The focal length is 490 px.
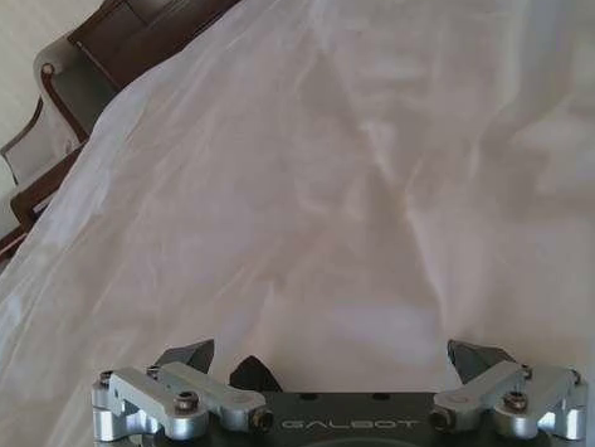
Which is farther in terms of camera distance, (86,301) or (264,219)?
(86,301)

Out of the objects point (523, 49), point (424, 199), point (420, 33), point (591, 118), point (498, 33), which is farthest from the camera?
point (420, 33)

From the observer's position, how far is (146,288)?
428 mm

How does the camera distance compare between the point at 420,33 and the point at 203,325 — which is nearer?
the point at 203,325

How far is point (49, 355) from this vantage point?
440mm

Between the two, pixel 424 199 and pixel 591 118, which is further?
pixel 424 199

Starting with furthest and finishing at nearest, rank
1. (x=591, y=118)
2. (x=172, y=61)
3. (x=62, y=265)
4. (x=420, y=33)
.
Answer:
(x=172, y=61) > (x=62, y=265) > (x=420, y=33) > (x=591, y=118)

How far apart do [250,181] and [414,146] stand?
168 mm

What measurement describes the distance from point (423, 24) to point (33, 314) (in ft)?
1.61

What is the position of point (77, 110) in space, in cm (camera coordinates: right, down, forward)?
(-124.3, -63.9, 281.9)

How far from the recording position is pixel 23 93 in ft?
11.20

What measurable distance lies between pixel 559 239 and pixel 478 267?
0.04 metres

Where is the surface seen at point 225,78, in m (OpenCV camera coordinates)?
(-0.113, -0.228, 0.785)

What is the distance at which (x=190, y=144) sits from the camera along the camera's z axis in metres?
0.65

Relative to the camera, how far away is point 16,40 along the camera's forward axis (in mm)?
3236

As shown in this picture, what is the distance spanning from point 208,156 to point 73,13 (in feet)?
10.40

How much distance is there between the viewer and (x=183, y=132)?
716mm

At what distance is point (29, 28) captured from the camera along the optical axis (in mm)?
3199

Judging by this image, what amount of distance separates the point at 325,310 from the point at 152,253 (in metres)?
0.24

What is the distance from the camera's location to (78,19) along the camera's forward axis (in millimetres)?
3186

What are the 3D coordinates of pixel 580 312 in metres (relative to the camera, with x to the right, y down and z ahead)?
(0.106, 0.033, 0.180)

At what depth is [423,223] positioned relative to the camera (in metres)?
0.28

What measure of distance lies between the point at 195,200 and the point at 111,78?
2.75 meters
